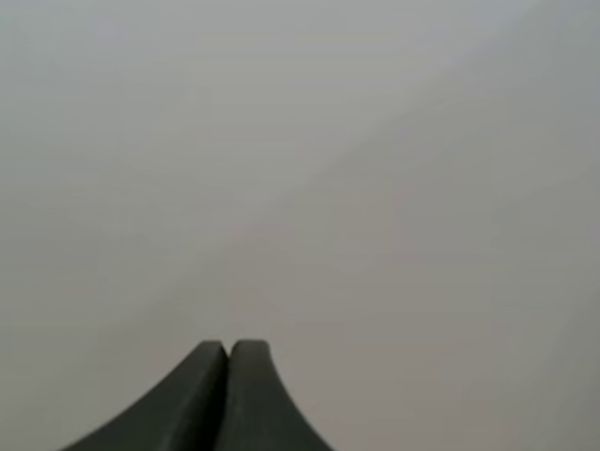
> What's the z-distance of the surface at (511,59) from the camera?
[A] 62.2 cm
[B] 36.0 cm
[B] 36.0 cm
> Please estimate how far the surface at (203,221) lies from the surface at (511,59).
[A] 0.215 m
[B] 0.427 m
[A] 0.215 m
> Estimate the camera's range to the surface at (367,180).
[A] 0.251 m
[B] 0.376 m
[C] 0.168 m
[B] 0.376 m
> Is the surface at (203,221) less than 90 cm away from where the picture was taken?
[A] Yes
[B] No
[A] Yes
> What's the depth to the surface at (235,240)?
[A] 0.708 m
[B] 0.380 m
[B] 0.380 m
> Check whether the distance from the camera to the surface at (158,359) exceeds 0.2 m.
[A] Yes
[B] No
[A] Yes
